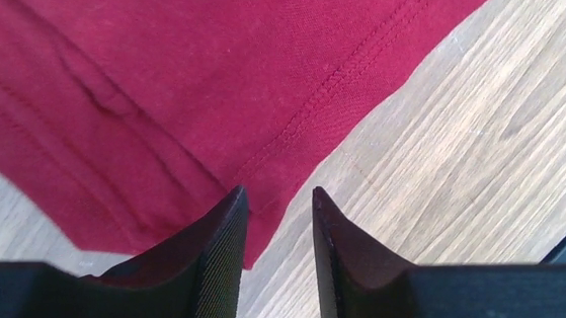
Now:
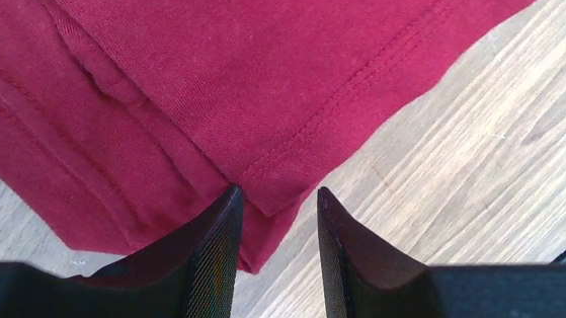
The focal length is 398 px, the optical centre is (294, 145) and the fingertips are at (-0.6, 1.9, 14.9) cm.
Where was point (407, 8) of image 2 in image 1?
[371, 17]
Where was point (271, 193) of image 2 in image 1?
[258, 193]
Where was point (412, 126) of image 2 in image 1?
[389, 125]
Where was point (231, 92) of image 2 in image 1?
[215, 100]
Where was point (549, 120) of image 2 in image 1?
[524, 114]
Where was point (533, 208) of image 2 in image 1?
[519, 201]
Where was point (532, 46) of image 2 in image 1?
[498, 45]
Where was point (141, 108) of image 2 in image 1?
[135, 119]
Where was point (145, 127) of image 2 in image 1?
[140, 135]
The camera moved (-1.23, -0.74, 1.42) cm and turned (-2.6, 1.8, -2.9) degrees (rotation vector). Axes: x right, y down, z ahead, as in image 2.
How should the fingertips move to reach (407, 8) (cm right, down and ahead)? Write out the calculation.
Match in image 1: (371, 17)
Lens distortion: small
Without the rotation = (371, 17) rotated by (2.6, -1.8, 2.9) degrees = (366, 1)
Parallax in x = 366 - 407 = -41 px
Pixels from centre = 366 - 294 = 72 px
Depth = (focal length * move right - pixels from centre * move ahead) / parallax = (398 * (-1.23) - 72 * 1.42) / (-41) = (-489.54 - 102.24) / (-41) = -591.78 / (-41) = 14.4 cm
Right of the camera = (x - centre x) * depth / focal length = (407 - 294) * 14.4 / 398 = 4.1 cm
Down from the camera = (y - centre y) * depth / focal length = (8 - 145) * 14.4 / 398 = -5.0 cm
Offset = (right, down, depth) - fingertips = (4.1, -5.0, 14.4) - (-0.6, 1.9, 14.9) = (4.7, -6.9, -0.5) cm
Would closing now pinch that exact spot? no
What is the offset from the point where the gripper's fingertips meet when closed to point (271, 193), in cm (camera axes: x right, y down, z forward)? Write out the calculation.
Match in image 1: (258, 193)
Lens distortion: small
Without the rotation = (258, 193) rotated by (2.6, -1.8, 2.9) degrees = (244, 173)
Parallax in x = 244 - 271 = -27 px
Pixels from centre = 244 - 294 = -50 px
Depth = (focal length * move right - pixels from centre * move ahead) / parallax = (398 * (-1.23) - (-50) * 1.42) / (-27) = (-489.54 - (-71)) / (-27) = -418.54 / (-27) = 15.5 cm
Right of the camera = (x - centre x) * depth / focal length = (271 - 294) * 15.5 / 398 = -0.9 cm
Down from the camera = (y - centre y) * depth / focal length = (193 - 145) * 15.5 / 398 = 1.9 cm
Offset = (right, down, depth) - fingertips = (-0.9, 1.9, 15.5) - (-0.6, 1.9, 14.9) = (-0.3, 0.0, 0.6) cm
Would closing now pinch that exact spot? yes
